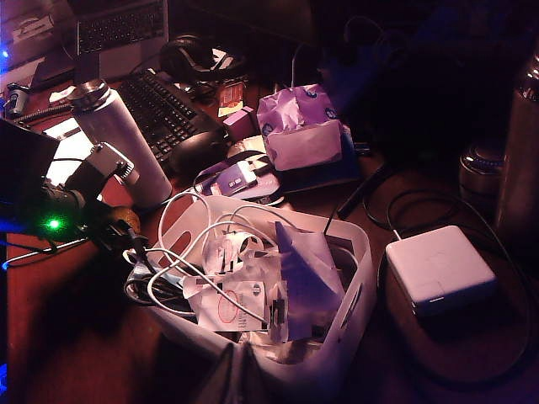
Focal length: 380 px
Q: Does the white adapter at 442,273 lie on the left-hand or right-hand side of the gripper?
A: Right
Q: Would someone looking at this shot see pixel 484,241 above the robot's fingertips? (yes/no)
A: Yes
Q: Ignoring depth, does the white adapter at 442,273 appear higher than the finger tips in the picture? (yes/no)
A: Yes
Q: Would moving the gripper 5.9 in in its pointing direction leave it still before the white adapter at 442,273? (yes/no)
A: Yes
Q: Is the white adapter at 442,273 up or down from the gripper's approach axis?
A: Down
